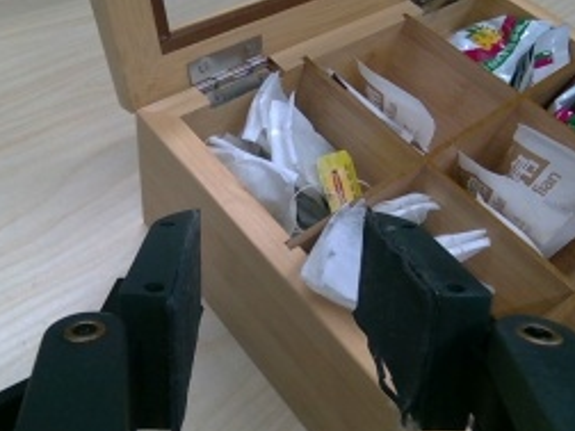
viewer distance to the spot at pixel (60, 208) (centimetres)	24
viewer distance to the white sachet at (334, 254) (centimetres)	15
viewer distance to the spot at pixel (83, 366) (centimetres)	6
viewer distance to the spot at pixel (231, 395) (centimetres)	20
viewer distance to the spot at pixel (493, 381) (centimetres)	7
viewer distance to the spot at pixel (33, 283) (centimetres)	22
